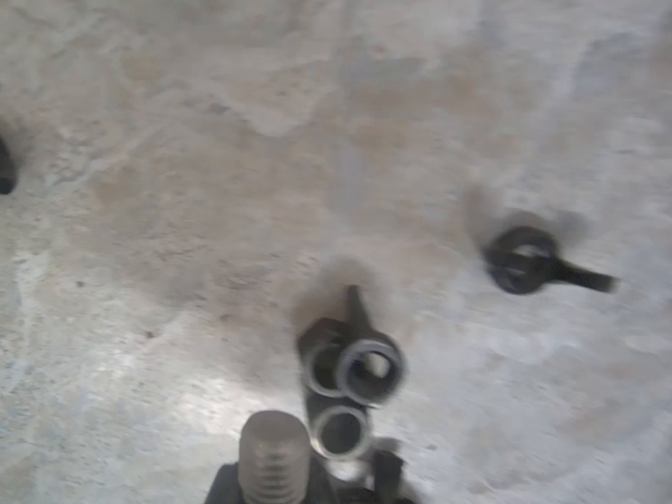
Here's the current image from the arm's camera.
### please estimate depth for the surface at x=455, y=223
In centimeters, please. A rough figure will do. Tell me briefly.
Looking through the camera, the surface at x=455, y=223 is about 13 cm away.

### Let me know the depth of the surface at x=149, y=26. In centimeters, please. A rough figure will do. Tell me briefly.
The distance between the lens and the surface at x=149, y=26 is 10 cm.

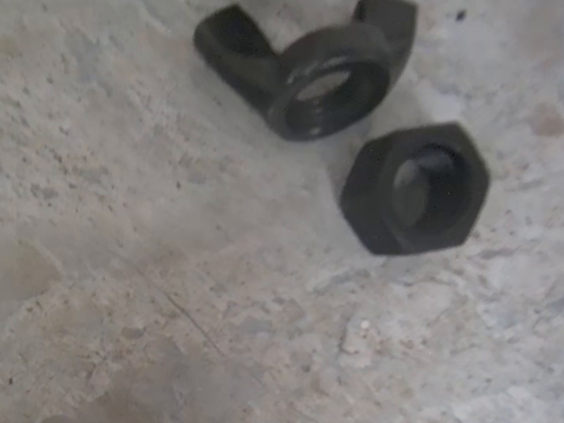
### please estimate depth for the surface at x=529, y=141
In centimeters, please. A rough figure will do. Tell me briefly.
Looking through the camera, the surface at x=529, y=141 is about 13 cm away.

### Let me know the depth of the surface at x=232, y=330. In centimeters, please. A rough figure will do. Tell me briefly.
The distance between the lens and the surface at x=232, y=330 is 11 cm.

